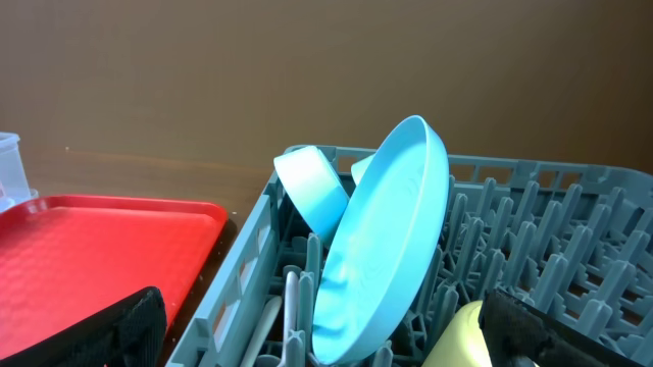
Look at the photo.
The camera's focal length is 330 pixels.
The TCP must translate sideways to align with the pale blue plate near x=384, y=244, by 5 cm to the right.
The red tray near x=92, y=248 lies roughly 42 cm from the fingertips.
The pale blue plate near x=384, y=244 lies at roughly 28 cm from the camera.
